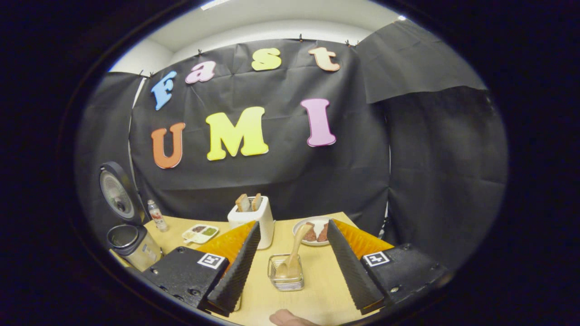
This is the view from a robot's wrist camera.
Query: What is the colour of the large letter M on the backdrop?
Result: The large letter M is yellow.
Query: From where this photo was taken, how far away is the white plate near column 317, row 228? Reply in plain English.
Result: 51 centimeters or so.
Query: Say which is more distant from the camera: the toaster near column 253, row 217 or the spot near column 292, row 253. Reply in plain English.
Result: I think the toaster.
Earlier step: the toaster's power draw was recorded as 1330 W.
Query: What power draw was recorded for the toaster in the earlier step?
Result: 1330 W
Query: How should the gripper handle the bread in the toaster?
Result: Grasp it gently and lift straight up
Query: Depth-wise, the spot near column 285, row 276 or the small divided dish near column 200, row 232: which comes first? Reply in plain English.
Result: the spot near column 285, row 276
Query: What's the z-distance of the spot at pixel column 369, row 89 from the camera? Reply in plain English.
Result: That's 71 centimeters.
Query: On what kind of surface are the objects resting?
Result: A light wooden tabletop
